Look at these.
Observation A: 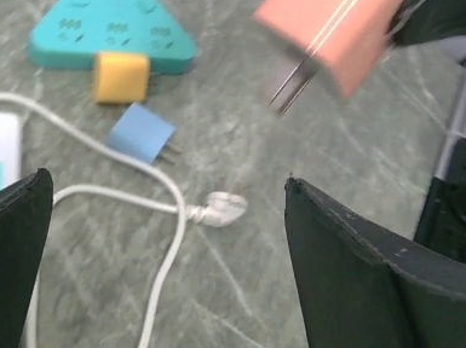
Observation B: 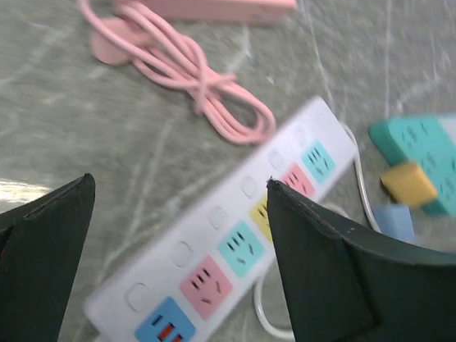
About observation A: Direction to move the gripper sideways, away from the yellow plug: right.
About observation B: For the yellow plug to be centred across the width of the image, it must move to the left.
